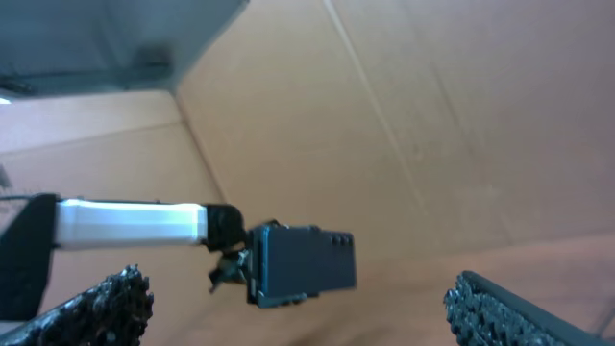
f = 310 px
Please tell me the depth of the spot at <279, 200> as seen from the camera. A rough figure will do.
93 cm
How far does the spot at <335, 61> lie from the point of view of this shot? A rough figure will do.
68 cm
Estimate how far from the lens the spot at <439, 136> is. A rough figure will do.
60 cm
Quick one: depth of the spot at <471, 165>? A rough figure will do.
58 cm
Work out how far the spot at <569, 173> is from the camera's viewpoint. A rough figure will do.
50 cm
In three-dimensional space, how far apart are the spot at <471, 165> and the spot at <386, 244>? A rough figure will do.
28 cm
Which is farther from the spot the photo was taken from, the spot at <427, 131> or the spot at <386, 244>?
the spot at <386, 244>
